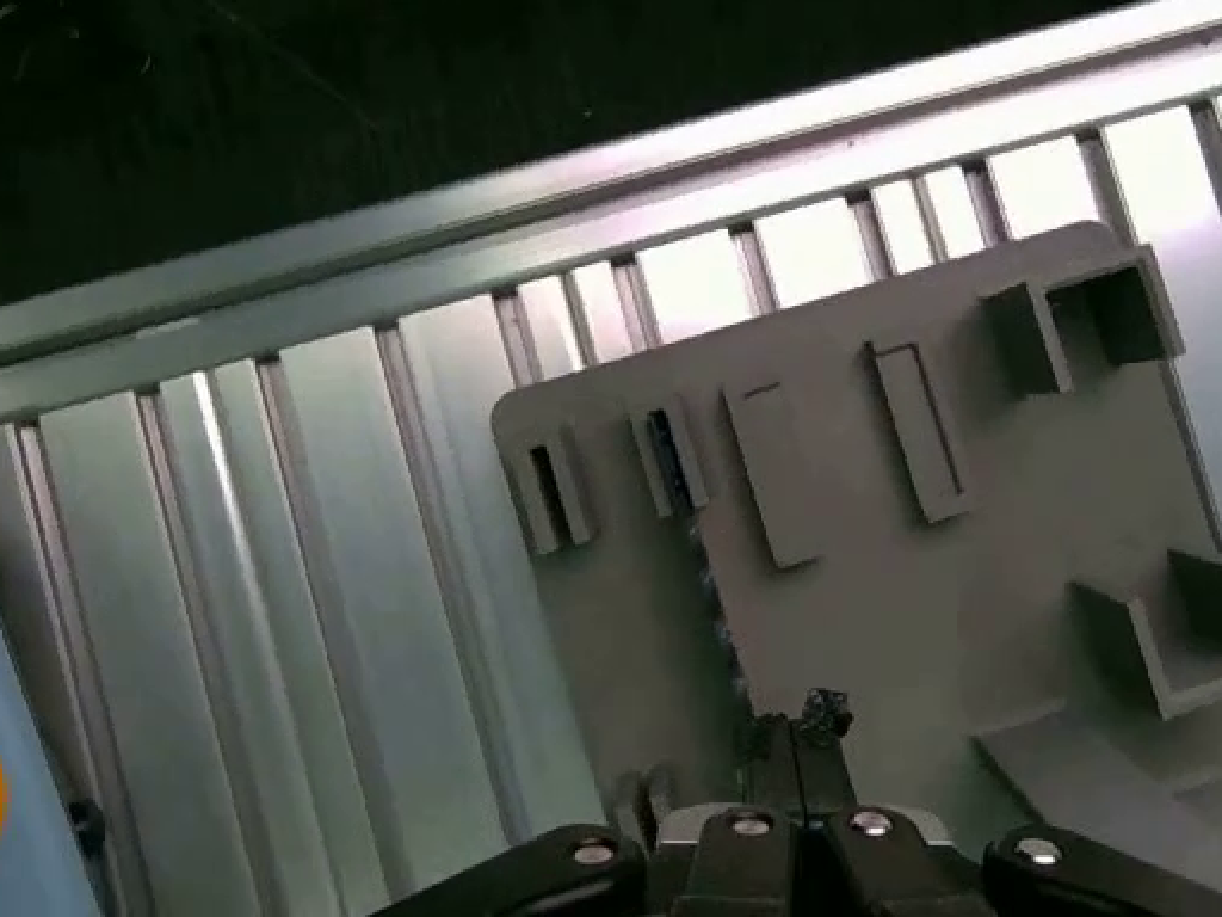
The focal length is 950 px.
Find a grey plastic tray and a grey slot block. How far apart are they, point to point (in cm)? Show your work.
Grey plastic tray: pixel (910, 493), depth ≈ 29.7 cm
Grey slot block: pixel (1182, 641), depth ≈ 28.8 cm
Offset in the image plane ≈ 9.4 cm
Depth offset = 29.7 - 28.8 = 0.9 cm
Straight-line distance = √(offset in the image plane² + depth offset²) = √(9.4² + 0.9²) = 9.4 cm
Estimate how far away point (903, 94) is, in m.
0.31
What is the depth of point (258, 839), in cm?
29.3
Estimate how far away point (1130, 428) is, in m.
0.30
